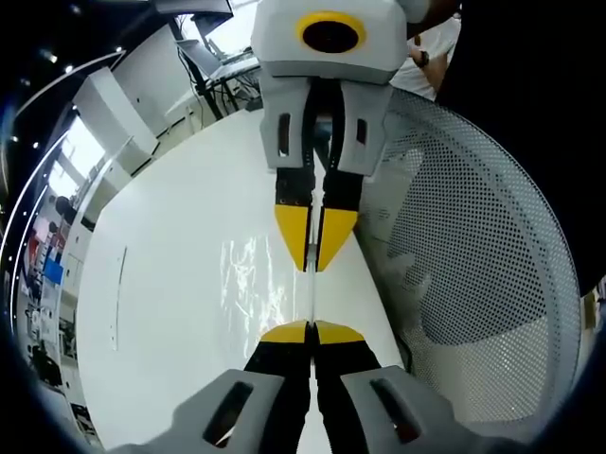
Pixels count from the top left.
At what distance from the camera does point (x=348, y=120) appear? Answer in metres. 0.103 metres
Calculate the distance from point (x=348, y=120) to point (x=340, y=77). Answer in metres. 0.027 metres
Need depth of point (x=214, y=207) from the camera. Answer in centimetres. 36.4 centimetres
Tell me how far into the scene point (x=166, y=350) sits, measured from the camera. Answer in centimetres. 22.9 centimetres
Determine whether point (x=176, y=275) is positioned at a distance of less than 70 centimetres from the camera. yes
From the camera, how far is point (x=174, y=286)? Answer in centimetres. 29.2 centimetres
